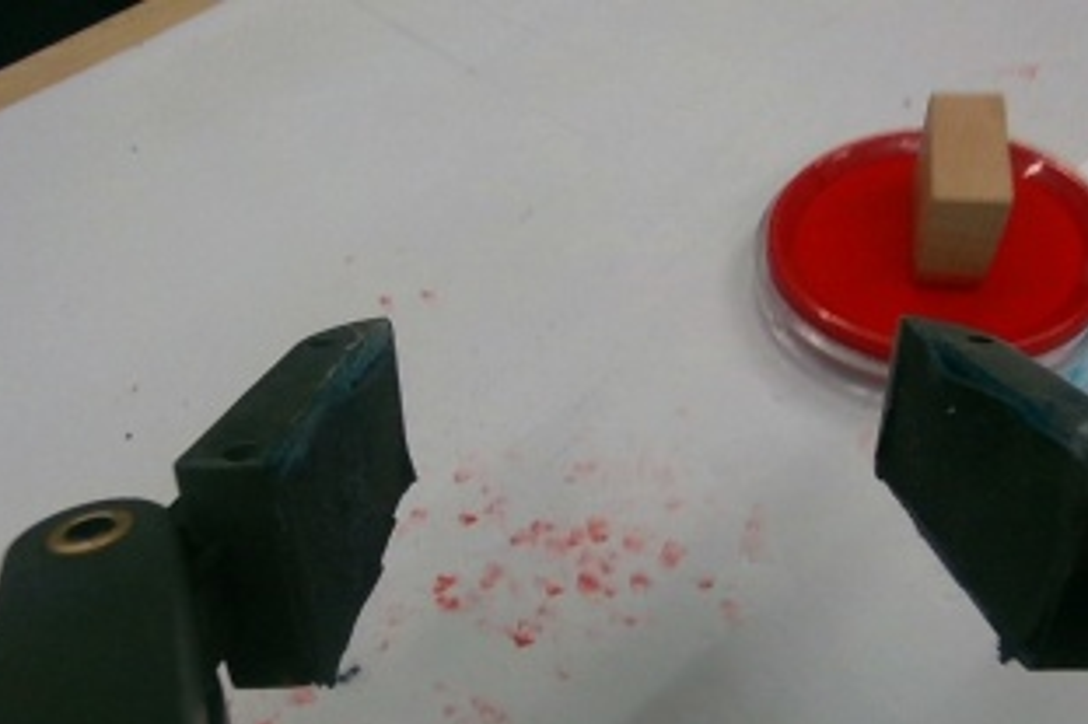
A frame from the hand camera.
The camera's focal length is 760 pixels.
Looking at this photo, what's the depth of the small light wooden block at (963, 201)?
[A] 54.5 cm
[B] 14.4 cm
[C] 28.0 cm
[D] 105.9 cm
[B] 14.4 cm
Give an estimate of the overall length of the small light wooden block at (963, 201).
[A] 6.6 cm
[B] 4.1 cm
[B] 4.1 cm
